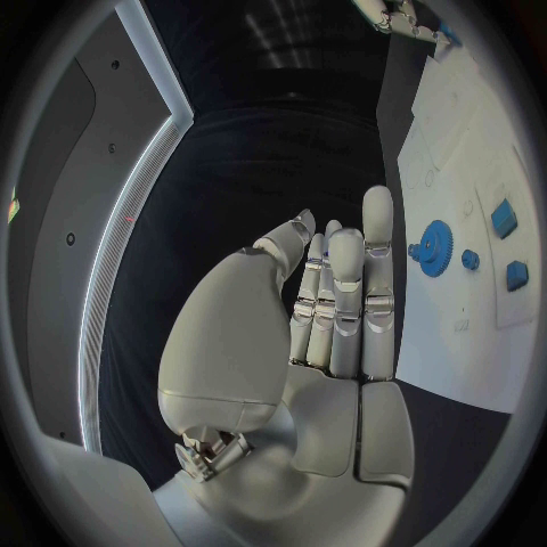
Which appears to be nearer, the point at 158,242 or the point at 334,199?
the point at 334,199

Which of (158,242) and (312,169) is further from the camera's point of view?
(158,242)

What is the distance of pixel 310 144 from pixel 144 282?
132.1 cm

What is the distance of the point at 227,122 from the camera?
1031mm

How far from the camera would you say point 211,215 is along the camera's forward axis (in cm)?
83.0

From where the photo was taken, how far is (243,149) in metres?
0.89

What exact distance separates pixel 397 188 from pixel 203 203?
0.96 meters

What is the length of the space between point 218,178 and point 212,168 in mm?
124

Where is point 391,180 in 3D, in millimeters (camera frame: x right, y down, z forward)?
(311, -203, 325)

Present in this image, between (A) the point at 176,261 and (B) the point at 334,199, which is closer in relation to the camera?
(B) the point at 334,199

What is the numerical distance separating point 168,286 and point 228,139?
92.3 centimetres

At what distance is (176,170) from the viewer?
1.07 m

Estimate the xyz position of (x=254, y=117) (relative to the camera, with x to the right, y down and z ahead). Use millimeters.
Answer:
(-164, -952, 955)

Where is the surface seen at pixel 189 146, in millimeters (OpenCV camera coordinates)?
(-788, -933, 1113)

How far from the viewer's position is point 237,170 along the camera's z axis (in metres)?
0.86

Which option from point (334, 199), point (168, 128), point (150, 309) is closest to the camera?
point (334, 199)

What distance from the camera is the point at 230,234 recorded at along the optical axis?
76.8cm

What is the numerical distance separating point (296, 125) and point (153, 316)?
4.419 ft

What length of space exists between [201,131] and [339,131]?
1.20 metres

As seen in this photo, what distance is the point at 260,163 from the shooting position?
0.83m

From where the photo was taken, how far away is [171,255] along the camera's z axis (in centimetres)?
85.3

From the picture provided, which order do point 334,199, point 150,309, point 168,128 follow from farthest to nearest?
point 168,128 > point 150,309 > point 334,199

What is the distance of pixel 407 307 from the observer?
210 millimetres
